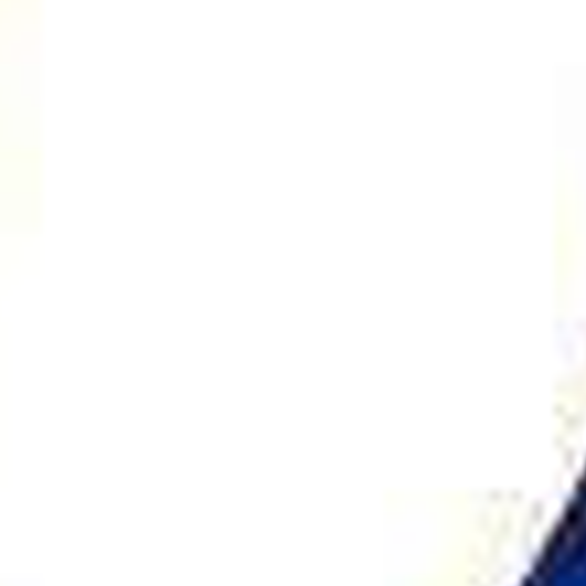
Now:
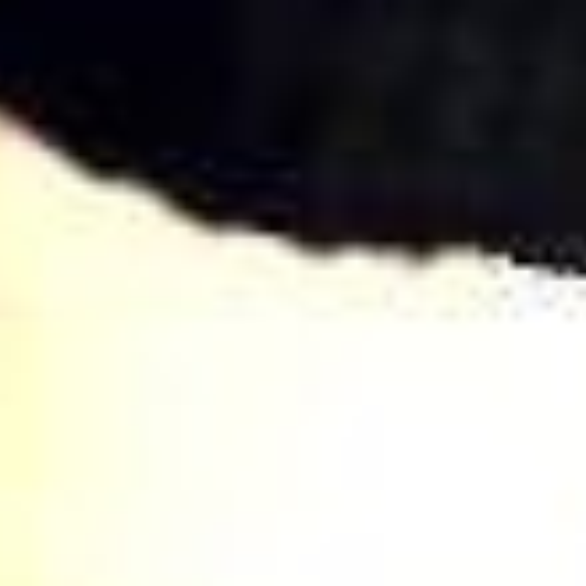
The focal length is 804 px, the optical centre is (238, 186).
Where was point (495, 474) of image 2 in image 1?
[93, 249]
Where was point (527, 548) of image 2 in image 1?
[196, 364]
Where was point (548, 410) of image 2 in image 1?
[161, 160]
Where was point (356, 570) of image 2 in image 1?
out of view
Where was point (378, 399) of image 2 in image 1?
out of view
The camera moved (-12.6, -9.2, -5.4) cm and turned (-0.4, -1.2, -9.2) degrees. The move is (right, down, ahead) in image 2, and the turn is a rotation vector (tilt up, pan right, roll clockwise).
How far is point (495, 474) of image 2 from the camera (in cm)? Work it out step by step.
Match in image 1: (93, 249)
Lens distortion: too large to triangulate
Estimated depth ≈ 26.7 cm
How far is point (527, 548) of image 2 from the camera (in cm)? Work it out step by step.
Match in image 1: (196, 364)
Lens distortion: too large to triangulate
Estimated depth ≈ 28.4 cm
